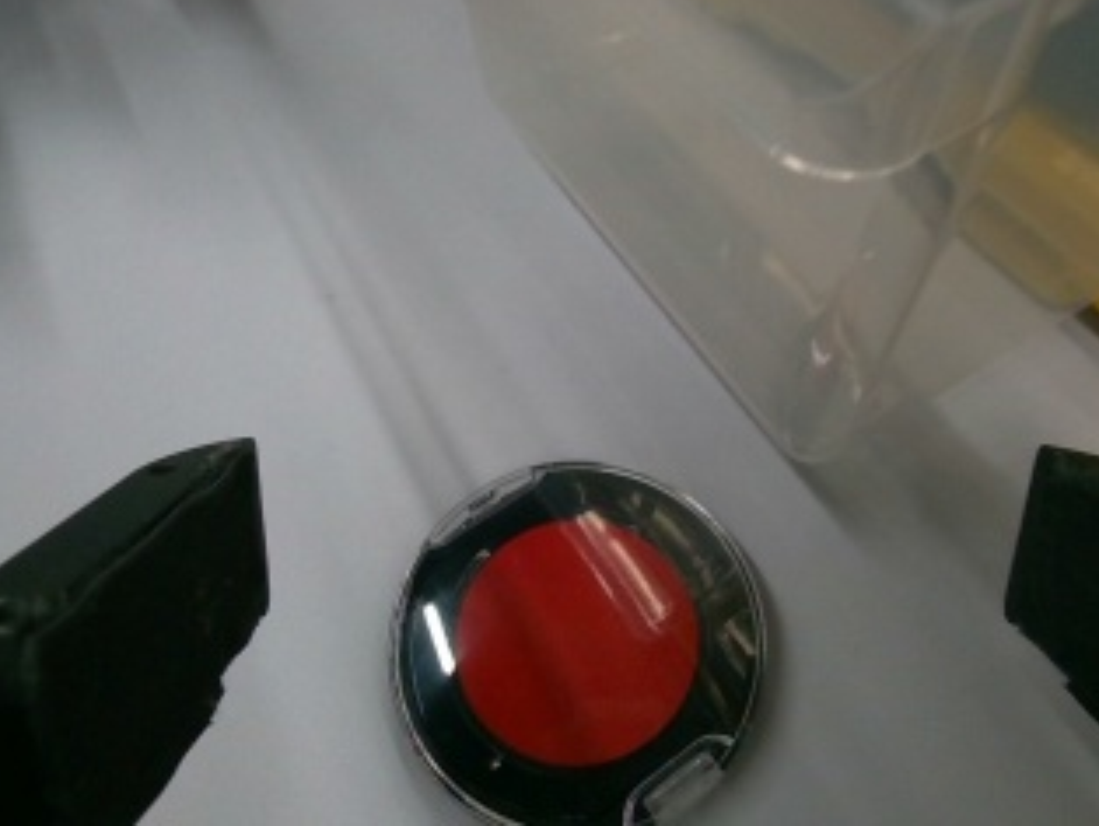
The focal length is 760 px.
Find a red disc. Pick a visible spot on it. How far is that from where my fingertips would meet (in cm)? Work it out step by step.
Where the fingertips would meet: pixel (618, 450), depth ≈ 11.2 cm
Red disc: pixel (579, 624), depth ≈ 12.7 cm
Forward = object depth - fingertip depth = 12.7 - 11.2 = 1.5 cm
Right of the fingertips ≈ -0.5 cm
Down from the fingertips ≈ 3.0 cm
Straight-line distance = sqrt(forward^2 + right^2 + down^2) = sqrt(1.5^2 + (-0.5)^2 + 3.0^2) = 3.4 cm
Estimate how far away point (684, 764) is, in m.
0.115
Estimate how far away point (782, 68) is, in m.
0.205
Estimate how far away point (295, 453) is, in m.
0.156
